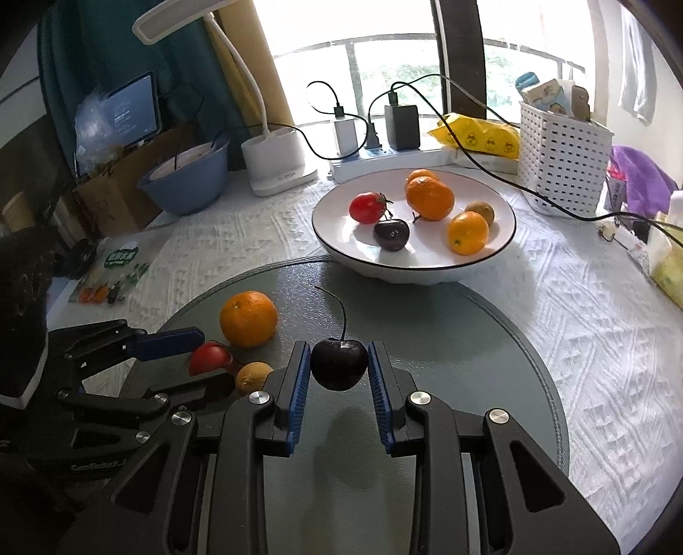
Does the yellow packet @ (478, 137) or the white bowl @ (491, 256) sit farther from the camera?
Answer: the yellow packet
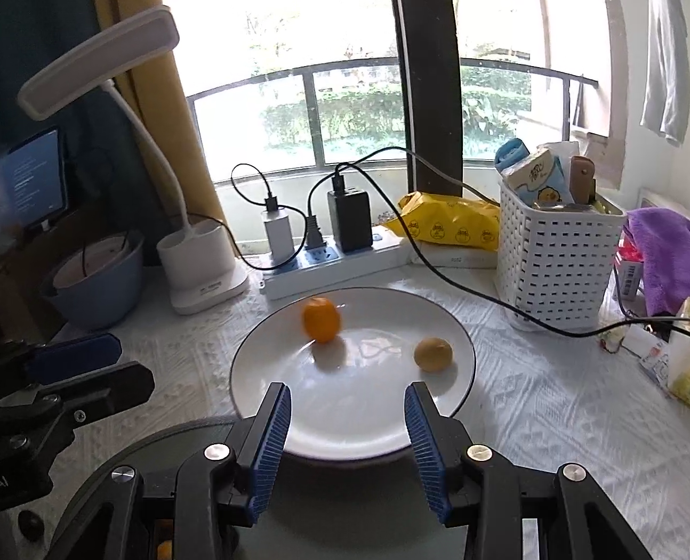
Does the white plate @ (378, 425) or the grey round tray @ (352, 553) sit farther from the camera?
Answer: the white plate
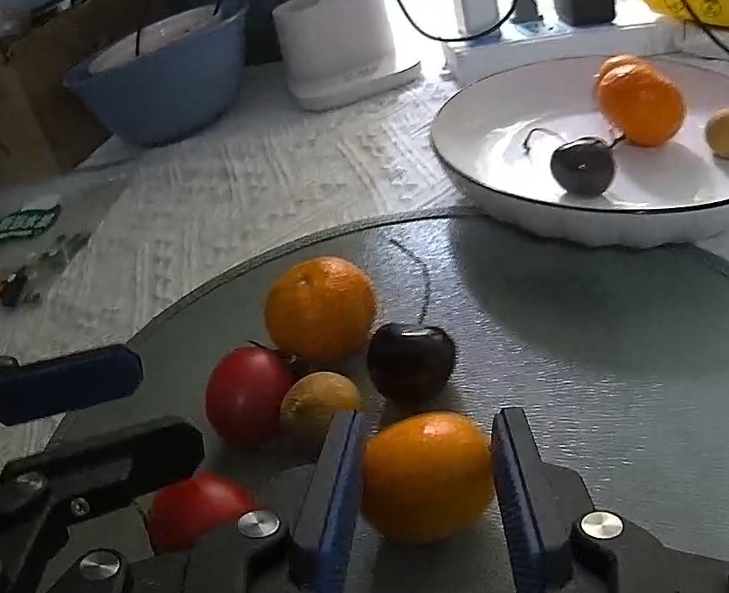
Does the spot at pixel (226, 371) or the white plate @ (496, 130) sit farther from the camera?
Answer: the white plate @ (496, 130)
